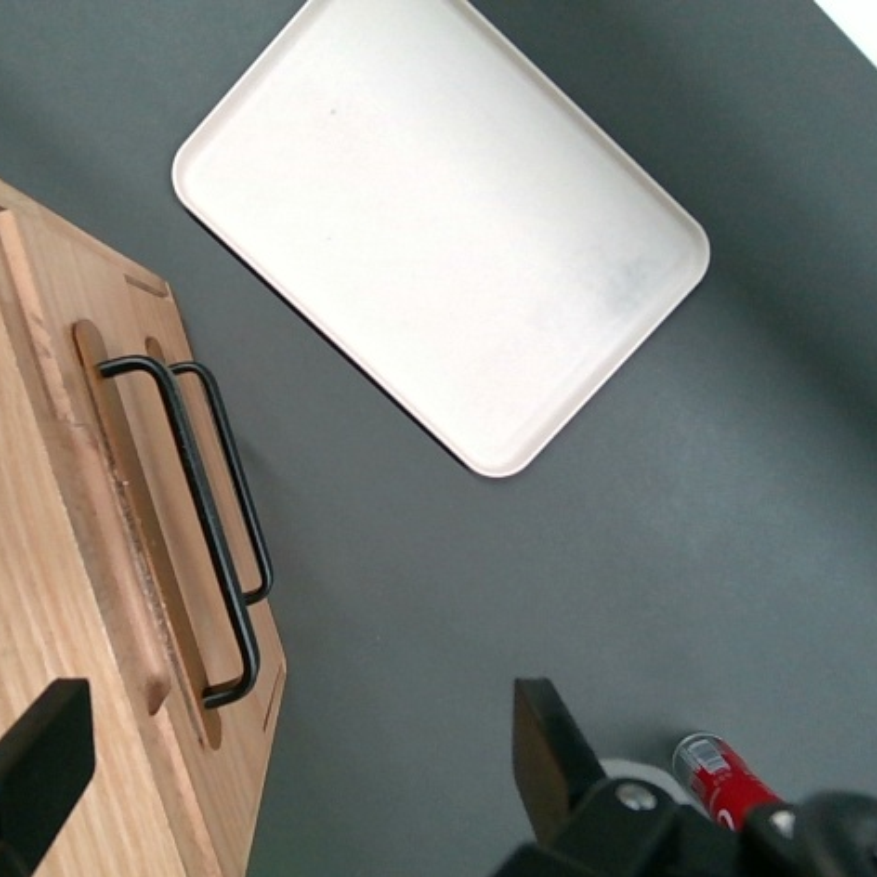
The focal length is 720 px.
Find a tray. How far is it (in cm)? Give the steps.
Pixel: (394, 168)
Endpoints: (266, 49), (614, 371)
Size in the image = √((614 − 266)² + (371 − 49)²) = 474 px
Actual size ≈ 38.1 cm
Depth = focal length × actual size / size in the image = 720 × 38.1 / 474 = 57.9 cm
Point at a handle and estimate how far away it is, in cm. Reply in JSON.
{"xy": [225, 692], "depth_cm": 32.9}
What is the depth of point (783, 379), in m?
0.586
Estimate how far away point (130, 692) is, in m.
0.277
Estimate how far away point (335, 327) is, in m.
0.586
